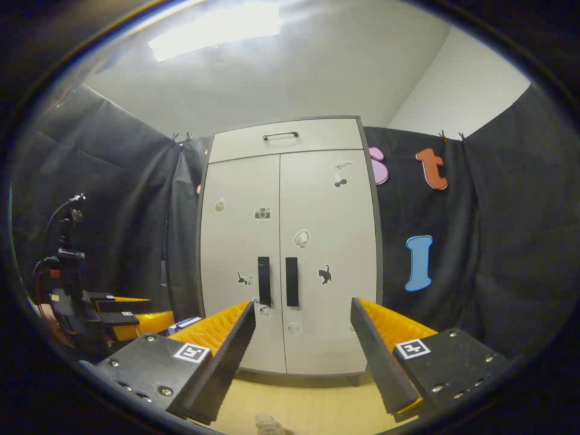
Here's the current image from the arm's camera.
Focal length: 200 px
> Please tell me the depth of the cabinet at (329, 272) as seen from the camera.
47.7 cm
> Please tell me the depth of the surface at (248, 93) as seen from the camera.
180.1 cm
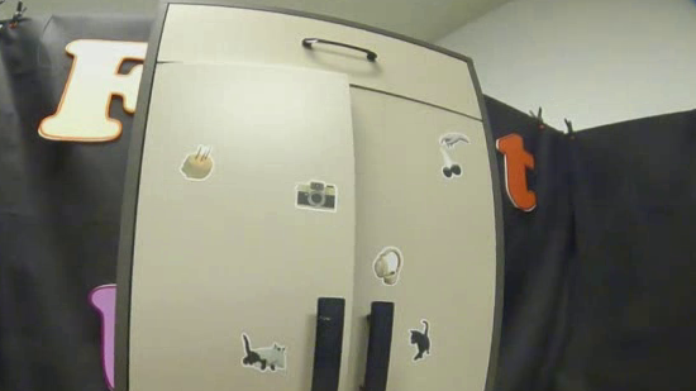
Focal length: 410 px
> Please tell me the depth of the cabinet at (306, 309) as seen from the camera.
43.8 cm
> Please tell me the depth of the surface at (366, 93) as seen from the camera.
56.3 cm
